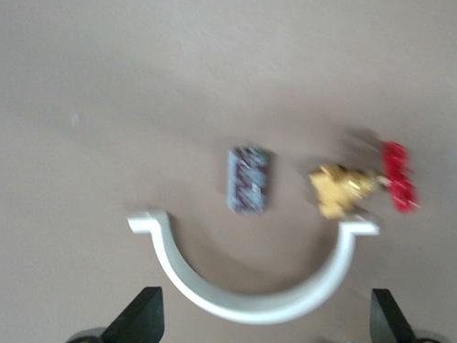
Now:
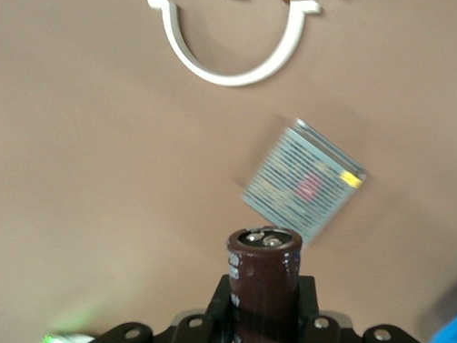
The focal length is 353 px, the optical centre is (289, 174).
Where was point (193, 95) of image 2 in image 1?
[199, 319]
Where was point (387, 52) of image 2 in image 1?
out of view
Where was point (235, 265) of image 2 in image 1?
moved
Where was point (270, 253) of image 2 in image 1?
moved
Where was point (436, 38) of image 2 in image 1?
out of view
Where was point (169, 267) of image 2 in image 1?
out of view
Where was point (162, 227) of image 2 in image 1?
out of view
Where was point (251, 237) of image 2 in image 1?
moved
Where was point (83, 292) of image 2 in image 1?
out of view
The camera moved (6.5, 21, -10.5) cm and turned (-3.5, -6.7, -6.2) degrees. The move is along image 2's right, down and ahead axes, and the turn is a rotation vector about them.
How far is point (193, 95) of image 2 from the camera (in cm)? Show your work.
Same point in image 1: (199, 319)
Lens distortion: small
With the camera's turn undone = (199, 319) rotated by (3.5, 6.7, 6.2) degrees = (230, 283)
Shift in y = 283 - 95 = 188 px
Pixels from centre = 283 - 174 = 109 px
Depth = (focal length · move down - pixels from centre · move ahead) / shift = (353 · 21 - 109 · (-10.5)) / 188 = (7413 - (-1144.5)) / 188 = 8557.5 / 188 = 45.5 cm
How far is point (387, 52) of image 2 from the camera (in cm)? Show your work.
Same point in image 1: out of view, so can't triangulate
Depth ≈ 38.3 cm
